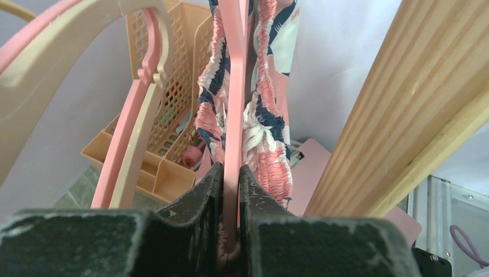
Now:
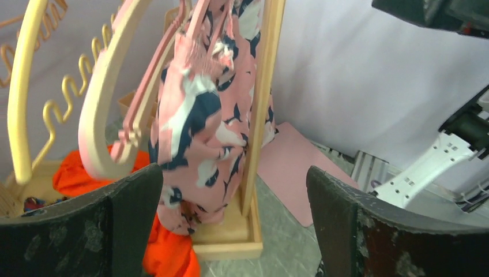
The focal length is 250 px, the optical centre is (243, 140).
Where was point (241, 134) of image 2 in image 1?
hidden
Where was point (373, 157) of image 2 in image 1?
[429, 177]
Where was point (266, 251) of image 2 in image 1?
out of view
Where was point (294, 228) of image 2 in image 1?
out of view
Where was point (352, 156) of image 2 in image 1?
hidden
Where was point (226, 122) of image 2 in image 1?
hidden
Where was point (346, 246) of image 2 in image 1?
on the gripper
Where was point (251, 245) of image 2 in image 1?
out of view
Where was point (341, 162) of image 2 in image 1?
hidden
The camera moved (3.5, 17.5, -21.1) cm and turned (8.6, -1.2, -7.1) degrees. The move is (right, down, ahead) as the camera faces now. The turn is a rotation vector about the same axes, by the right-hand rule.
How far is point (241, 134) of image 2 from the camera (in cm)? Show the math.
In image 1: hidden, so can't triangulate
Depth ≈ 50.0 cm
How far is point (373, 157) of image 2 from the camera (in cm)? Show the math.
In image 1: (429, 177)
Lens distortion: small
Corrected for the turn = (429, 177) rotated by (-8.6, 1.2, 7.1) degrees = (437, 242)
Disparity in y = 242 - 157 = 85 px
Pixels from centre = 242 - 140 = 102 px
Depth = (focal length · move down - pixels from centre · move ahead) / disparity = (250 · 17.5 - 102 · (-21.1)) / 85 = (4375 - (-2152.2)) / 85 = 6527.2 / 85 = 76.8 cm
